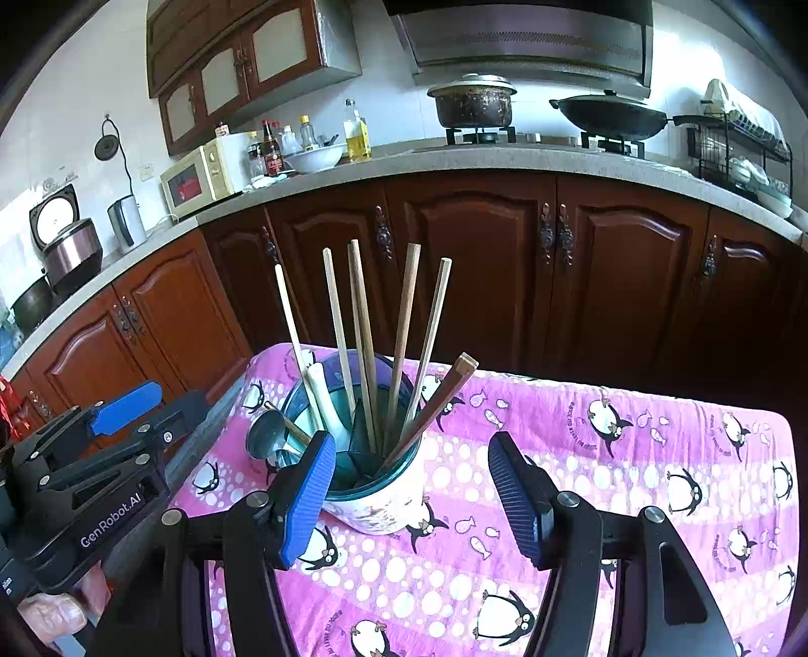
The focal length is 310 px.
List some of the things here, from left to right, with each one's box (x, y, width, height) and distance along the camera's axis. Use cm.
- microwave oven: [161, 132, 95, 87]; 94.0 cm
- white bowl: [286, 144, 59, 29]; 71.7 cm
- white plastic spoon: [306, 362, 44, 89]; 24.8 cm
- cooking oil bottle: [343, 99, 28, 63]; 88.0 cm
- wooden chopstick: [349, 240, 34, 213]; 27.2 cm
- wooden chopstick: [379, 352, 99, 120]; 15.2 cm
- wooden chopstick: [382, 243, 39, 211]; 20.9 cm
- wooden chopstick: [402, 258, 50, 177]; 17.5 cm
- cooking pot: [427, 73, 90, 55]; 57.8 cm

